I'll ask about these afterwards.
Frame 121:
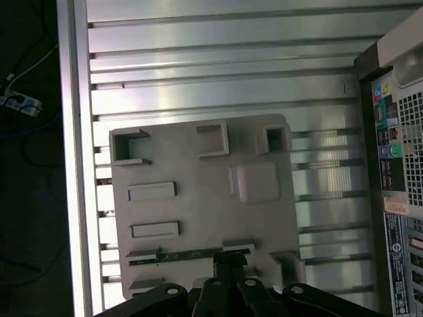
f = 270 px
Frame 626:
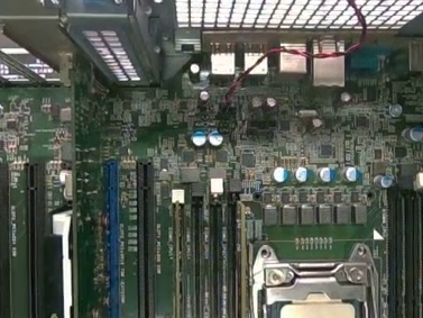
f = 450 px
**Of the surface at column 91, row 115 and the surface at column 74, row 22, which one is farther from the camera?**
the surface at column 91, row 115

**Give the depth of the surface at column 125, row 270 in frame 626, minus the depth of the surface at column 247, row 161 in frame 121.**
-7.6 cm

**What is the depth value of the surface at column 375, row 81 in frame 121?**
around 31.5 cm

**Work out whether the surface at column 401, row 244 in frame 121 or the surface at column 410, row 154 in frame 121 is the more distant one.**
the surface at column 401, row 244 in frame 121

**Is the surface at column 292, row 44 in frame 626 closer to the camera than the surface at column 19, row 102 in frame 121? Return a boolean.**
true

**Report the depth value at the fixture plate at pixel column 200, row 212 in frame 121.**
around 32.1 cm

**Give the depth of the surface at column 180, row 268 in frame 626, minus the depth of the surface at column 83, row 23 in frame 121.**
-8.9 cm

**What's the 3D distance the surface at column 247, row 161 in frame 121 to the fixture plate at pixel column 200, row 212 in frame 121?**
around 8.4 cm

